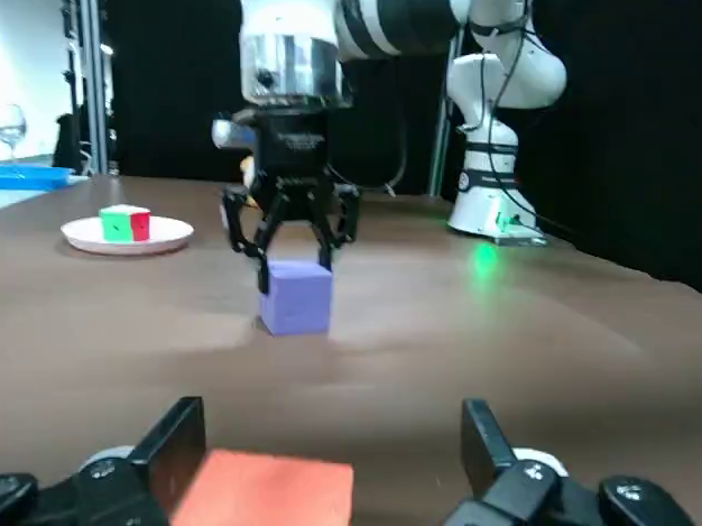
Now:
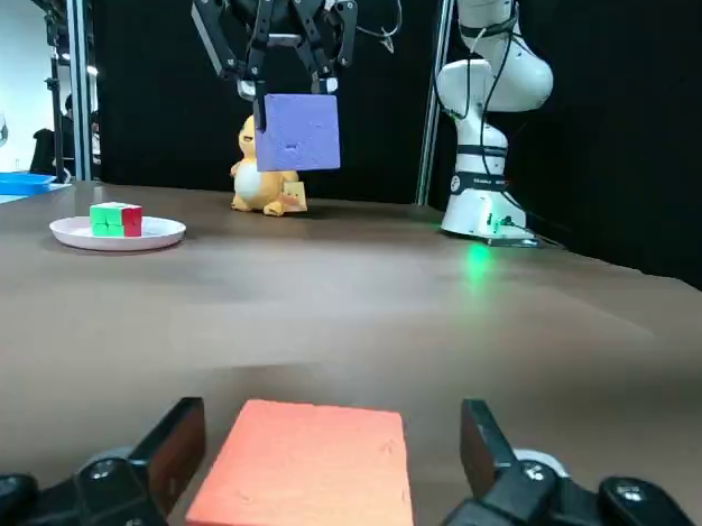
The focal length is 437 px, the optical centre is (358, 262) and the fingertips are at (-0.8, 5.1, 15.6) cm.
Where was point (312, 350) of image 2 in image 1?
[313, 356]
